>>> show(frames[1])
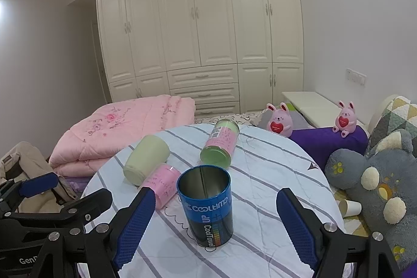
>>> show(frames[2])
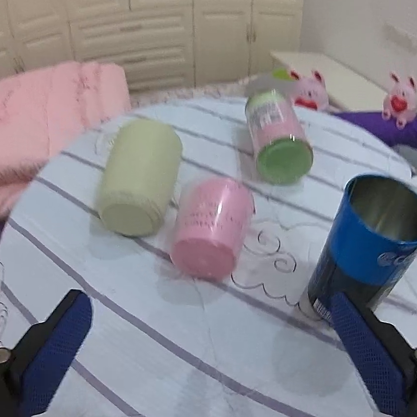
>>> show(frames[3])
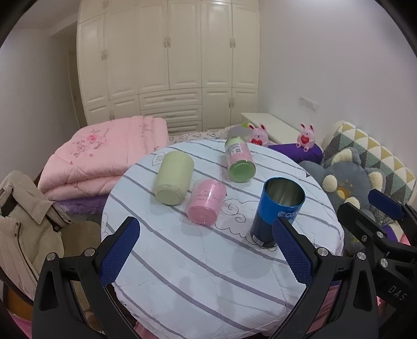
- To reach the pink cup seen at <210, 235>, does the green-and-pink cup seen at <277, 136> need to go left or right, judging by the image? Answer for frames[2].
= left
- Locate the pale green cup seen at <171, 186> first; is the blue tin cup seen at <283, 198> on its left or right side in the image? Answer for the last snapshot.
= right
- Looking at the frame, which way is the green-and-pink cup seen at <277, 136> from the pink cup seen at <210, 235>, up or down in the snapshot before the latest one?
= up
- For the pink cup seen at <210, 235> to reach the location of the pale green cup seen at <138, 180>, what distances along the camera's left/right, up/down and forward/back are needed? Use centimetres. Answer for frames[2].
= 6.4 to the left, then 4.4 up, then 4.0 forward
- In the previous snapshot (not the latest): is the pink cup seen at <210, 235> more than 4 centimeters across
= Yes
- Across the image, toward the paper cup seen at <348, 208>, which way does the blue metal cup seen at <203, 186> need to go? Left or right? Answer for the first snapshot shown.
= right
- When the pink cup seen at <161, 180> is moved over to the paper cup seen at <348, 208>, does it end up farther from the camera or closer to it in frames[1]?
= farther
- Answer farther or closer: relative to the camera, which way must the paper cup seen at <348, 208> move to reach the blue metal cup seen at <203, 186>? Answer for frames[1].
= closer
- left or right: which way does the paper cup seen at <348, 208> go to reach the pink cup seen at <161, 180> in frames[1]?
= left
